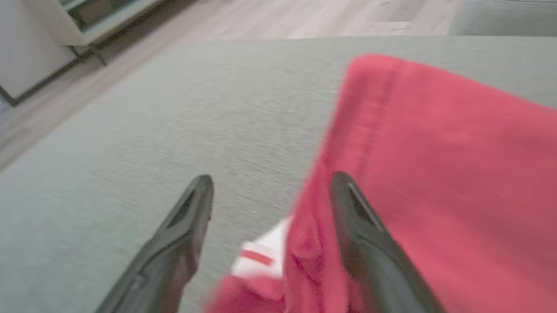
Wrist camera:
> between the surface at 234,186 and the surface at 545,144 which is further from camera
surface at 234,186
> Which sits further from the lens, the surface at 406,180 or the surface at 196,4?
surface at 196,4
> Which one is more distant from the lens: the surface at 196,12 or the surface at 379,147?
surface at 196,12
